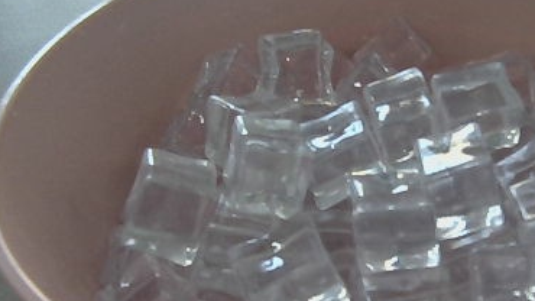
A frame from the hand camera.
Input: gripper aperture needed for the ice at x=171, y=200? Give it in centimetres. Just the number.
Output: 2
